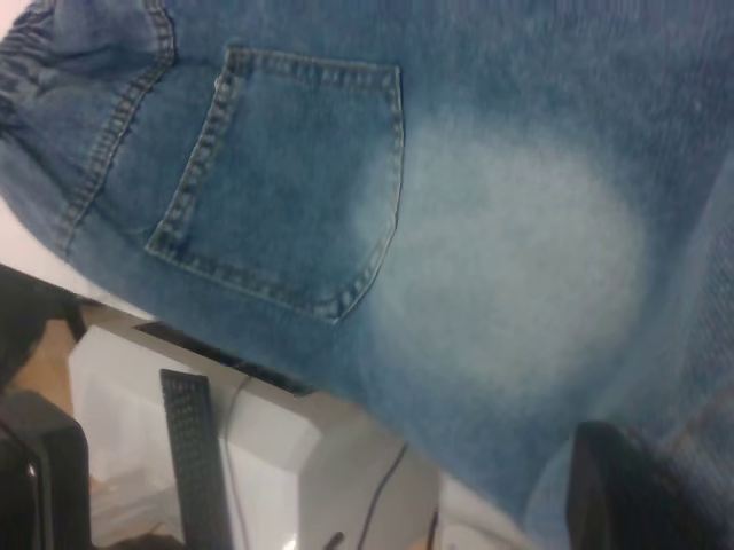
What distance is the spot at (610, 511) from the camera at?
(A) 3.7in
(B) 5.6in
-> A
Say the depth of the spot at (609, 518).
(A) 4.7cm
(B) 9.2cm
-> B
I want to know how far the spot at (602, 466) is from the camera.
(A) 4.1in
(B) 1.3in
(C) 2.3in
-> A
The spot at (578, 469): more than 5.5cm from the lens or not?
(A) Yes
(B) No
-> A
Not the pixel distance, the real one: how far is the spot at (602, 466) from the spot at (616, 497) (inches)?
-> 0.4in
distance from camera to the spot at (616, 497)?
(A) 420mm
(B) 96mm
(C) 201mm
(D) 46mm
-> B
